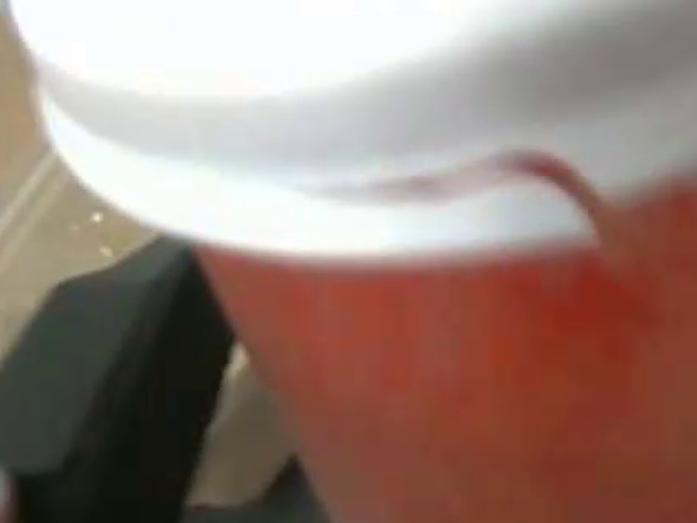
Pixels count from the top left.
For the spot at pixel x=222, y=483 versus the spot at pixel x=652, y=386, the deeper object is the spot at pixel x=222, y=483.
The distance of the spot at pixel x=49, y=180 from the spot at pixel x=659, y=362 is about 11.4 inches.
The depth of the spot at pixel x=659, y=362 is 2.3 inches.
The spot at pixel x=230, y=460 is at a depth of 9.9 inches.
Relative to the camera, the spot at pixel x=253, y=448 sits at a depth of 10.0 inches.
